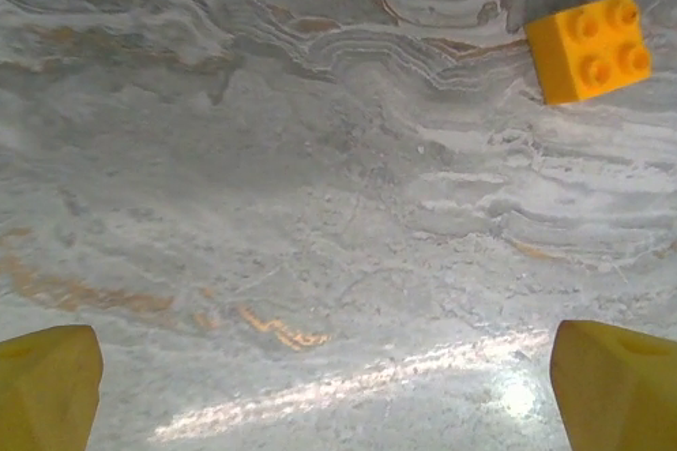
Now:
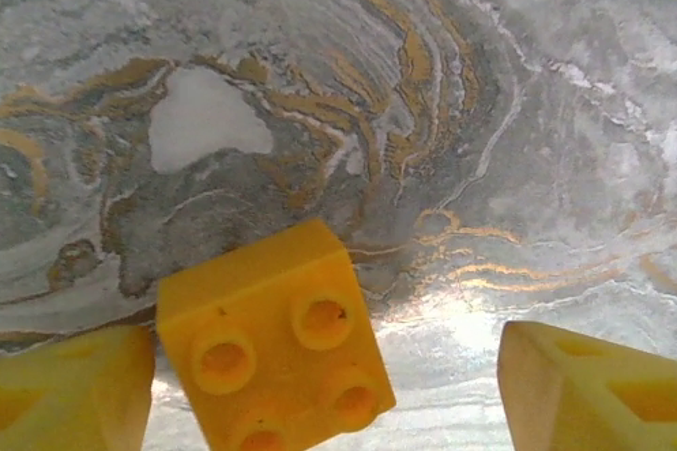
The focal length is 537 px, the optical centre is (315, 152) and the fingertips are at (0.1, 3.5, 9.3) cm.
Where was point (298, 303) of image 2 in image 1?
[618, 8]
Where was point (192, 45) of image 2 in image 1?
out of view
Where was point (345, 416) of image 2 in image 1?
[636, 68]
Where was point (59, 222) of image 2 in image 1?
out of view
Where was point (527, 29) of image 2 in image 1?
out of view
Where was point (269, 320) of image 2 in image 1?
[606, 14]
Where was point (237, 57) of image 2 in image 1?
out of view
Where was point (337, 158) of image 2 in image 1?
out of view
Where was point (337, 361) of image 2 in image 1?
[633, 37]
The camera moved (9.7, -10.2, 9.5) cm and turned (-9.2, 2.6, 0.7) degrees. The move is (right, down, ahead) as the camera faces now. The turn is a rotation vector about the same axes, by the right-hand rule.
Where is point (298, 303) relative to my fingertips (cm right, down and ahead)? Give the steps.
Same point in image 1: (618, 8)
Lens distortion: small
With the camera's turn undone = (618, 8) rotated by (9.2, -2.6, -0.7) degrees = (601, -88)
Disparity in y = -88 - 303 = -391 px
Pixels from centre = -88 - 152 = -240 px
Depth = (focal length * move down - pixels from centre * move ahead) / disparity = (537 * (-10.2) - (-240) * 9.5) / (-391) = (-5477.4 - (-2280)) / (-391) = -3197.4 / (-391) = 8.2 cm
Right of the camera = (x - centre x) * depth / focal length = (298 - 315) * 8.2 / 537 = -0.3 cm
Down from the camera = (y - centre y) * depth / focal length = (303 - 152) * 8.2 / 537 = 2.3 cm
Offset = (right, down, depth) - fingertips = (-0.3, 2.3, 8.2) - (0.1, 3.5, 9.3) = (-0.4, -1.2, -1.1) cm
Would the fingertips close on that exact spot? maybe
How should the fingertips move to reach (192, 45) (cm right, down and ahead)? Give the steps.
Same point in image 1: out of view, so can't triangulate
Depth by eye ≈ 9.2 cm
Right of the camera = (x - centre x) * depth / focal length = (192 - 315) * 9.2 / 537 = -2.1 cm
Down from the camera = (y - centre y) * depth / focal length = (45 - 152) * 9.2 / 537 = -1.8 cm
Offset = (right, down, depth) - fingertips = (-2.1, -1.8, 9.2) - (0.1, 3.5, 9.3) = (-2.2, -5.3, -0.1) cm
Would the fingertips close on that exact spot? no
